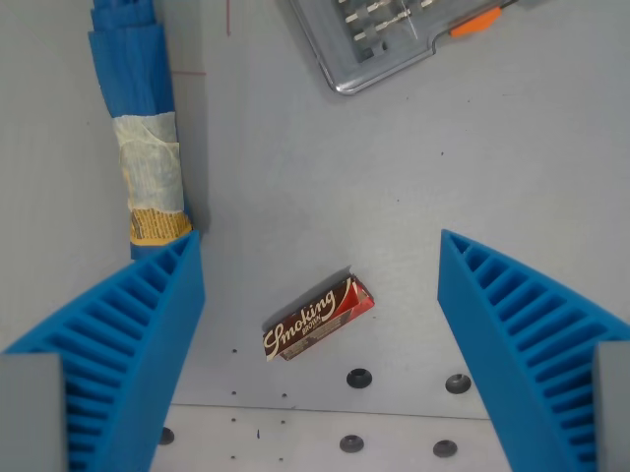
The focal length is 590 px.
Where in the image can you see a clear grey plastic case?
(394, 39)

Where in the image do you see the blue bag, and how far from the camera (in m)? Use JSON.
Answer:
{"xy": [130, 69], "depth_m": 0.296}

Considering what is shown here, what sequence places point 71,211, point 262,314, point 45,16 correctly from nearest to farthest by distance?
point 45,16 → point 71,211 → point 262,314

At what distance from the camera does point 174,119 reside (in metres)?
0.321

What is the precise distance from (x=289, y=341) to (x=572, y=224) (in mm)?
191

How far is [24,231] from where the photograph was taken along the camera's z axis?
37.0 centimetres

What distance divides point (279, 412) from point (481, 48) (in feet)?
0.916

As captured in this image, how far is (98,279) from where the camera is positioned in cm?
38.5

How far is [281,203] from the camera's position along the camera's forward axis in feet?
1.195

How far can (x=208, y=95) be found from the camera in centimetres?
33.6

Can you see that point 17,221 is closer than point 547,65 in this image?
No

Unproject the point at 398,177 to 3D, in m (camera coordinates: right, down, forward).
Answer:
(0.048, -0.039, 0.357)

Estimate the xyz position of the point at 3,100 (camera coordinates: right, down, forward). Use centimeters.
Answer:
(-17.6, -7.9, 33.5)

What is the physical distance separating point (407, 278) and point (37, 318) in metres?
0.245

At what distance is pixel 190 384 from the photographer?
1.387 ft

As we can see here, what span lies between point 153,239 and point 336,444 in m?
0.214

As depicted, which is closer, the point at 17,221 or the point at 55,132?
the point at 55,132

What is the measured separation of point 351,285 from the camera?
0.377m

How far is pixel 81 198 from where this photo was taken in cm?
36.1
